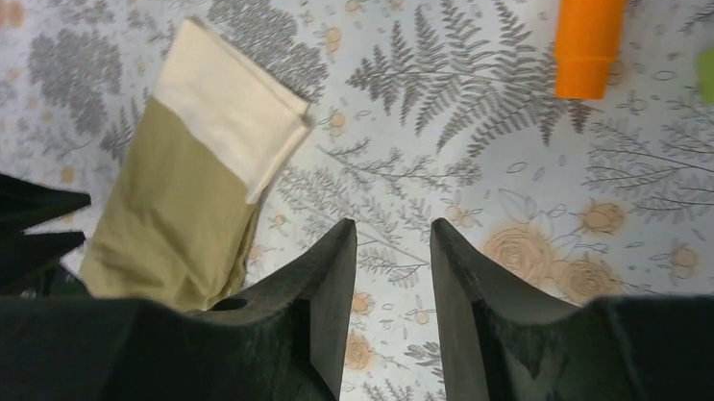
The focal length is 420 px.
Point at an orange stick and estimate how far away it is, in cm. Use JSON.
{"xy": [602, 16], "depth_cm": 20.3}
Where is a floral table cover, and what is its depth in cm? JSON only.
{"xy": [624, 194], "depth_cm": 23.0}
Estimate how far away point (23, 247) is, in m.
0.33
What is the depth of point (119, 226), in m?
0.40
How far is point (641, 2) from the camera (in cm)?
21.9
